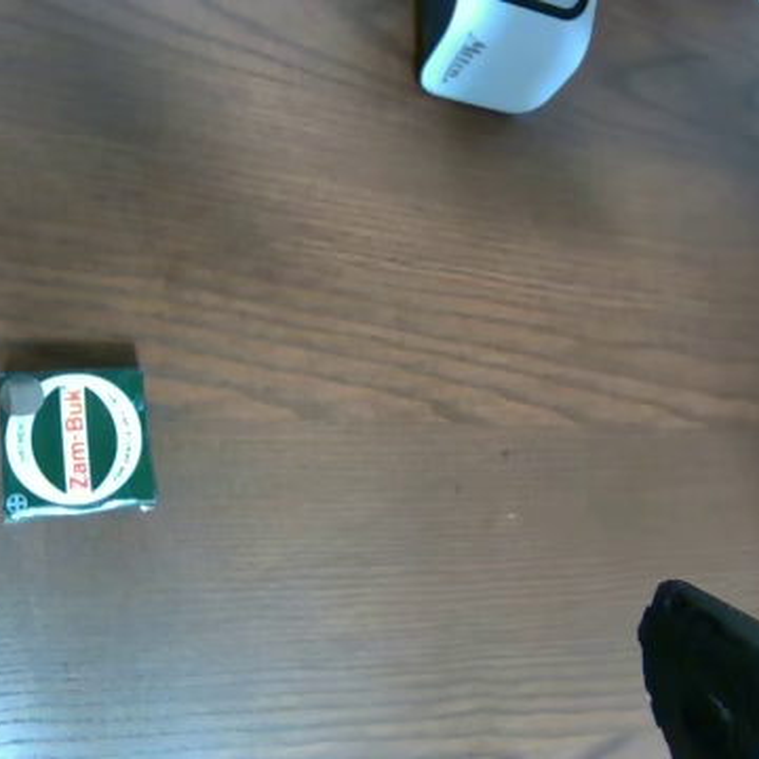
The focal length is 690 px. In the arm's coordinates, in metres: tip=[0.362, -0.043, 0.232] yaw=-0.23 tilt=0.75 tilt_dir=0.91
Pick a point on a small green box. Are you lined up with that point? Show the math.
Small green box: at (72, 412)
Spot straight below the gripper: (118, 553)
Offset right in the image: about -0.025 m
Offset up in the image: about 0.060 m
Image right, in the arm's axes = (cos(yaw), sin(yaw)) = (cos(-0.23), sin(-0.23)) = (0.974, -0.228)
Image up, in the arm's axes = (-sin(yaw), cos(yaw)) = (0.228, 0.974)
Move = offset right * image right + offset up * image up = -0.025 * (0.974, -0.228) + 0.060 * (0.228, 0.974) = (-0.011, 0.064) m
Target = tip + move = (0.362, -0.043) + (-0.011, 0.064) = (0.351, 0.021) m
Distance to move = sqrt((-0.011)^2 + 0.064^2) = 0.065 m
Lined up (within 0.02 m)? 0.065 >= 0.02, so no
